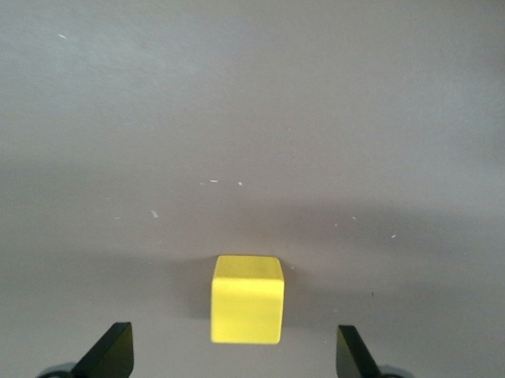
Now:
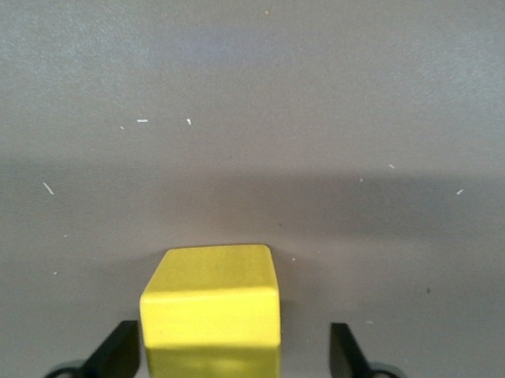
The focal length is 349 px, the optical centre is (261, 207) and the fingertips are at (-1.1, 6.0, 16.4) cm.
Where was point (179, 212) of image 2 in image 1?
[228, 233]
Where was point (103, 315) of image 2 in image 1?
[176, 291]
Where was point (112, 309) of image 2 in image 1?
[182, 288]
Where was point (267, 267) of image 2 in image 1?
[278, 269]
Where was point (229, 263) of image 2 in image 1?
[257, 265]
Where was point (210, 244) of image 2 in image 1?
[244, 254]
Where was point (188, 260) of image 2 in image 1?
[233, 262]
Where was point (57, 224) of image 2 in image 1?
[157, 235]
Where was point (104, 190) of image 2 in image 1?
[186, 217]
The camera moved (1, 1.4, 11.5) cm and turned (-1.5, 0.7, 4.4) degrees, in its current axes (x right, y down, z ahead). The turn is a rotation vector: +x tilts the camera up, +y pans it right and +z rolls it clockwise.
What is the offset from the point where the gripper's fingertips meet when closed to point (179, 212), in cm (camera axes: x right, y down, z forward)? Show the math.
In image 1: (228, 233)
Lens distortion: small
Corrected for the turn = (228, 233) rotated by (1.5, -0.7, -4.4) degrees = (225, 226)
Disparity in x = 225 - 179 = 46 px
Pixels from centre = 225 - 261 = -36 px
Depth = (focal length * move right - pixels from centre * move ahead) / disparity = (349 * 1 - (-36) * 11.5) / 46 = (349 - (-414)) / 46 = 763 / 46 = 16.6 cm
Right of the camera = (x - centre x) * depth / focal length = (179 - 261) * 16.6 / 349 = -3.9 cm
Down from the camera = (y - centre y) * depth / focal length = (212 - 207) * 16.6 / 349 = 0.2 cm
From the fingertips = (right, down, depth) - fingertips = (-3.9, 0.2, 16.6) - (-1.1, 6.0, 16.4) = (-2.8, -5.8, 0.2) cm
Would closing now pinch that exact spot? no
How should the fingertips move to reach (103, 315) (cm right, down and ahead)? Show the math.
In image 1: (176, 291)
Lens distortion: small
Corrected for the turn = (176, 291) rotated by (1.5, -0.7, -4.4) degrees = (178, 288)
Disparity in x = 178 - 103 = 75 px
Pixels from centre = 178 - 261 = -83 px
Depth = (focal length * move right - pixels from centre * move ahead) / disparity = (349 * 1 - (-83) * 11.5) / 75 = (349 - (-954.5)) / 75 = 1303.5 / 75 = 17.4 cm
Right of the camera = (x - centre x) * depth / focal length = (103 - 261) * 17.4 / 349 = -7.9 cm
Down from the camera = (y - centre y) * depth / focal length = (315 - 207) * 17.4 / 349 = 5.4 cm
From the fingertips = (right, down, depth) - fingertips = (-7.9, 5.4, 17.4) - (-1.1, 6.0, 16.4) = (-6.8, -0.6, 1.0) cm
Would closing now pinch that exact spot? no
